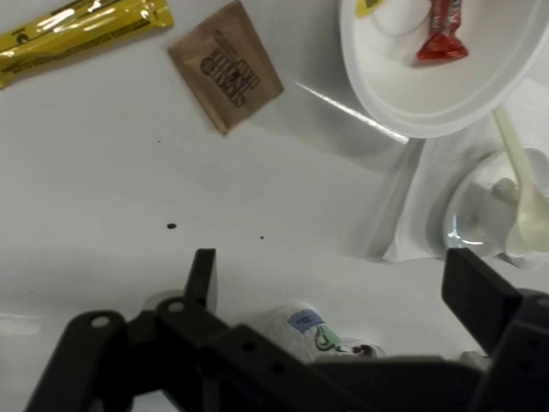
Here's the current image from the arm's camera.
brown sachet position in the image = (226, 69)
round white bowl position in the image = (389, 114)
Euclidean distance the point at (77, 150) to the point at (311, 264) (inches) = 8
